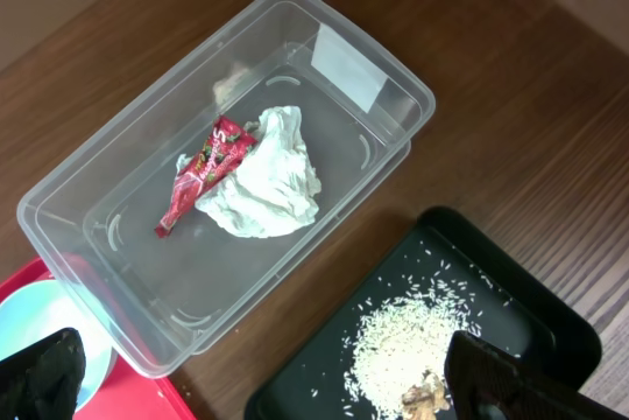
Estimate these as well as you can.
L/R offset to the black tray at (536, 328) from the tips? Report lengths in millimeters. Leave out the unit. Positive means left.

-261

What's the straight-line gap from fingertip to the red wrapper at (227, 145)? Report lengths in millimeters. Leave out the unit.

304

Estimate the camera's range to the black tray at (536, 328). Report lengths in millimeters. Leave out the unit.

361

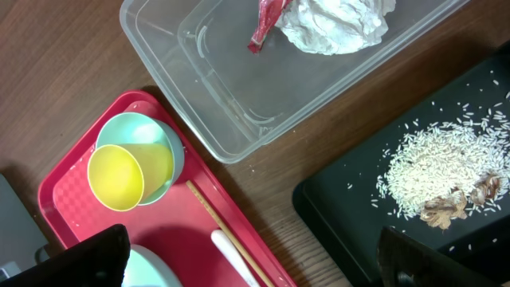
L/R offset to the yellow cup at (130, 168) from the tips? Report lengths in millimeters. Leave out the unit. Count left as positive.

146

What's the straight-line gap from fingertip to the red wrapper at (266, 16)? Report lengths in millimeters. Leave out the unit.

257

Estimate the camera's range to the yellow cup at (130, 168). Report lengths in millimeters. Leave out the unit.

306

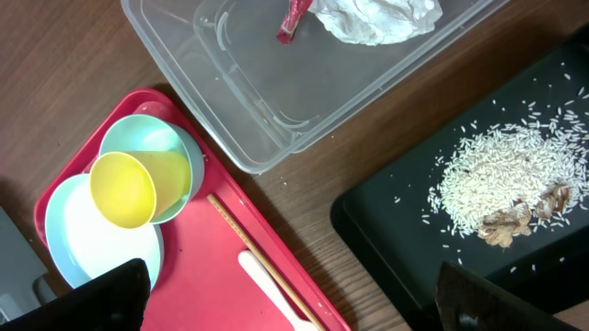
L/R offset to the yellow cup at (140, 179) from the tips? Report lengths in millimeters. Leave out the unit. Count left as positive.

155

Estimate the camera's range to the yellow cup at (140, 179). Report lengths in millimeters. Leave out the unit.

301

